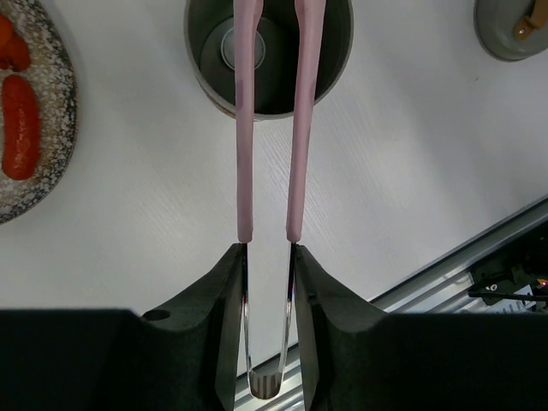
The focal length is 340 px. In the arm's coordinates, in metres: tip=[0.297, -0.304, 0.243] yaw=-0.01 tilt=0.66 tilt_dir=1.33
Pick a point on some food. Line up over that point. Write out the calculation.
Food: pixel (20, 104)
Where the gripper would land: (236, 178)
Error right in the image ≈ -0.195 m
Error up in the image ≈ 0.073 m
Image right, in the arm's axes = (cos(yaw), sin(yaw)) = (cos(-0.01), sin(-0.01)) = (1.000, -0.010)
Image up, in the arm's axes = (-sin(yaw), cos(yaw)) = (0.010, 1.000)
Move = error right × image right + error up × image up = -0.195 × (1.000, -0.010) + 0.073 × (0.010, 1.000) = (-0.194, 0.075) m
Goal = tip + move = (0.297, -0.304) + (-0.194, 0.075) = (0.103, -0.229) m
Distance to move = √((-0.194)² + 0.075²) = 0.208 m
Lined up to begin with (within 0.02 m)? 0.208 ≥ 0.02, so no
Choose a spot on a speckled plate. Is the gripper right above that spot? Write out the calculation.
Speckled plate: pixel (50, 74)
Where the gripper would land: (236, 178)
Error right in the image ≈ -0.176 m
Error up in the image ≈ 0.102 m
Image right, in the arm's axes = (cos(yaw), sin(yaw)) = (cos(-0.01), sin(-0.01)) = (1.000, -0.010)
Image up, in the arm's axes = (-sin(yaw), cos(yaw)) = (0.010, 1.000)
Move = error right × image right + error up × image up = -0.176 × (1.000, -0.010) + 0.102 × (0.010, 1.000) = (-0.175, 0.104) m
Goal = tip + move = (0.297, -0.304) + (-0.175, 0.104) = (0.122, -0.200) m
Distance to move = √((-0.175)² + 0.104²) = 0.204 m
Lined up (within 0.02 m)? 0.204 ≥ 0.02, so no
